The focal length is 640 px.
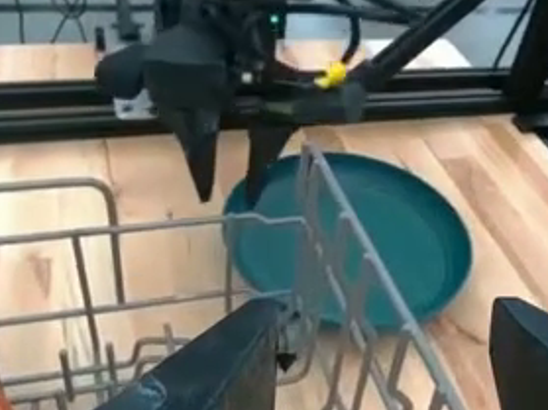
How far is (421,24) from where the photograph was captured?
2.042 ft

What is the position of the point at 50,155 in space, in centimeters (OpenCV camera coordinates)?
(-19.5, -4.3, 58.0)

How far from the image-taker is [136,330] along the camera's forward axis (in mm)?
444

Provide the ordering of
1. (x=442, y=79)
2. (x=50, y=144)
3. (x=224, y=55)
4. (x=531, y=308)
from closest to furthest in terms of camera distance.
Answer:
1. (x=531, y=308)
2. (x=224, y=55)
3. (x=50, y=144)
4. (x=442, y=79)

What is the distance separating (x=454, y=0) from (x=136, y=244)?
0.380 meters

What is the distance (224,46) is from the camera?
385 mm

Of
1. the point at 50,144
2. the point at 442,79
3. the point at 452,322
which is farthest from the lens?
the point at 442,79

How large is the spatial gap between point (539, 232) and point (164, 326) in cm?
34.3

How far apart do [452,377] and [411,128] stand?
0.322 meters

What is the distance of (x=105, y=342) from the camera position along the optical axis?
1.424 feet

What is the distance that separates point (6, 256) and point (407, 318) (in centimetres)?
35.7

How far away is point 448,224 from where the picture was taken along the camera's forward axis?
522 mm

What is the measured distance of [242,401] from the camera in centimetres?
7.5

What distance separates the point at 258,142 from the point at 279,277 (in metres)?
0.106

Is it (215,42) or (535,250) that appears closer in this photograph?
(215,42)

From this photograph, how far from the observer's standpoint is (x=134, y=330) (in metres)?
0.444

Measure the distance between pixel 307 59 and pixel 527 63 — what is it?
252 mm

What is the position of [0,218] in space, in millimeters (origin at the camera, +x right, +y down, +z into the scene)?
(-211, 11, 516)

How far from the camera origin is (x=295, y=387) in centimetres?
41.6

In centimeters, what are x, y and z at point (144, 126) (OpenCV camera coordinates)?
(-11.9, -7.3, 61.1)

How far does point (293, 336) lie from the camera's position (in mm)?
431

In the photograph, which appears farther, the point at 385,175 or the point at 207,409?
the point at 385,175

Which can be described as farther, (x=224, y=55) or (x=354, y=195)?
(x=354, y=195)
